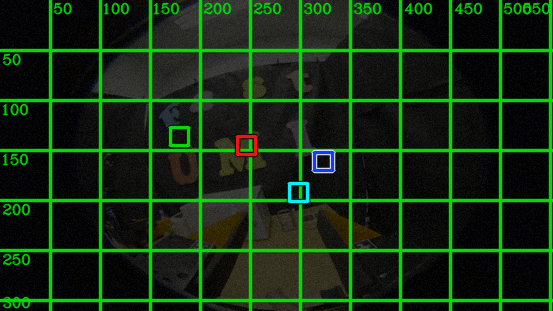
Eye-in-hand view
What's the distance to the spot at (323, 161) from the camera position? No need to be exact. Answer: roughly 38 inches
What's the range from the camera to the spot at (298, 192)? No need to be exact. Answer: roughly 37 inches
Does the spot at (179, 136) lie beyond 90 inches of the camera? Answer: no
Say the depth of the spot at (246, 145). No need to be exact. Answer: roughly 38 inches
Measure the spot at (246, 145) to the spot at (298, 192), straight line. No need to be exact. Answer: roughly 21 inches
